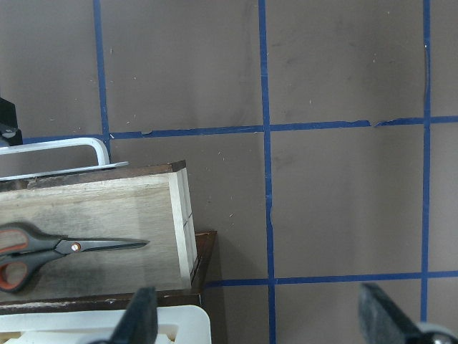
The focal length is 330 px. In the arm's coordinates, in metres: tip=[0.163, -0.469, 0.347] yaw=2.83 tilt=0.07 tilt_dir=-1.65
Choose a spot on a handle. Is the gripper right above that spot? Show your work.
Handle: pixel (18, 268)
Going straight down, the gripper lands at: (244, 203)
Error right in the picture ≈ -0.261 m
Error up in the picture ≈ -0.051 m
Picture right, in the arm's axes = (cos(yaw), sin(yaw)) = (cos(2.83), sin(2.83)) = (-0.952, 0.307)
Picture up, in the arm's axes = (-sin(yaw), cos(yaw)) = (-0.307, -0.952)
Move = error right * picture right + error up * picture up = -0.261 * (-0.952, 0.307) + (-0.051) * (-0.307, -0.952) = (0.264, -0.032) m
Target = tip + move = (0.163, -0.469) + (0.264, -0.032) = (0.427, -0.501) m
Distance to move = sqrt(0.264^2 + (-0.032)^2) = 0.266 m
Lined up (within 0.02 m)? 0.266 >= 0.02, so no
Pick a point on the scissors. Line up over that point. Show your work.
Scissors: pixel (27, 249)
Going straight down, the gripper lands at: (244, 203)
Error right in the picture ≈ -0.246 m
Error up in the picture ≈ -0.029 m
Picture right, in the arm's axes = (cos(yaw), sin(yaw)) = (cos(2.83), sin(2.83)) = (-0.952, 0.307)
Picture up, in the arm's axes = (-sin(yaw), cos(yaw)) = (-0.307, -0.952)
Move = error right * picture right + error up * picture up = -0.246 * (-0.952, 0.307) + (-0.029) * (-0.307, -0.952) = (0.243, -0.048) m
Target = tip + move = (0.163, -0.469) + (0.243, -0.048) = (0.406, -0.517) m
Distance to move = sqrt(0.243^2 + (-0.048)^2) = 0.248 m
Lined up before the move (within 0.02 m)? 0.248 >= 0.02, so no
